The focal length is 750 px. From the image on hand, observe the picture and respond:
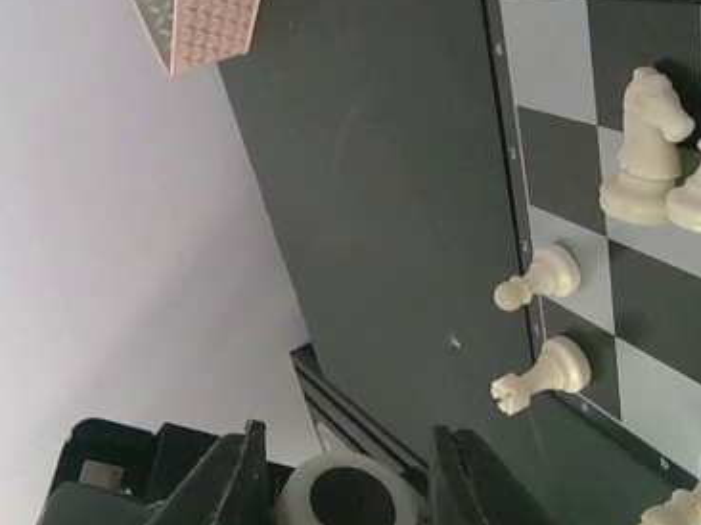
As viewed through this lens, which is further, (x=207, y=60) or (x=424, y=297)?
(x=207, y=60)

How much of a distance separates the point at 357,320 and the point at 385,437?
9.0 centimetres

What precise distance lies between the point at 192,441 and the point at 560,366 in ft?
0.37

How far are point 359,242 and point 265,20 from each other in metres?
0.13

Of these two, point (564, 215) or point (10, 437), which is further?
point (10, 437)

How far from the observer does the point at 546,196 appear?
21.7 cm

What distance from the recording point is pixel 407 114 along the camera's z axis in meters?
0.30

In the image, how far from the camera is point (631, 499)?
26.9cm

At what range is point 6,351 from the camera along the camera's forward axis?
580 mm

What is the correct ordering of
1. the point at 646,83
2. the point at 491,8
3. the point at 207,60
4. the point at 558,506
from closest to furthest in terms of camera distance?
1. the point at 646,83
2. the point at 491,8
3. the point at 558,506
4. the point at 207,60

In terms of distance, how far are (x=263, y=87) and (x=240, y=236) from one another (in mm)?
201

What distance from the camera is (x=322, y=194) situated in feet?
1.45

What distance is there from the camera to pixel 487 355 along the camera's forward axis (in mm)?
330

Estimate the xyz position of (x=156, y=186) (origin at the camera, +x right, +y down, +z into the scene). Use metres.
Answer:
(-0.157, -0.061, 0.600)

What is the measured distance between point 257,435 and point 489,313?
23.3 cm

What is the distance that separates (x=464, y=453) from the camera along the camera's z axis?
8.2 centimetres

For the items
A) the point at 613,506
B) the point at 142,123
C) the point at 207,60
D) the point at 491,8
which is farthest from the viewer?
the point at 142,123

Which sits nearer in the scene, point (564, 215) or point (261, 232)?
point (564, 215)

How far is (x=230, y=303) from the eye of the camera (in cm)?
64.5

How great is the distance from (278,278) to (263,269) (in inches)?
0.67

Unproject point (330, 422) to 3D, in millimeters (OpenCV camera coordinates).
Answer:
(-17, 133, 638)

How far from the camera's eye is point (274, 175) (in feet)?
1.69

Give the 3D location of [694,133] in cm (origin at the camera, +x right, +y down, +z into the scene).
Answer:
(7.3, -2.8, 15.9)
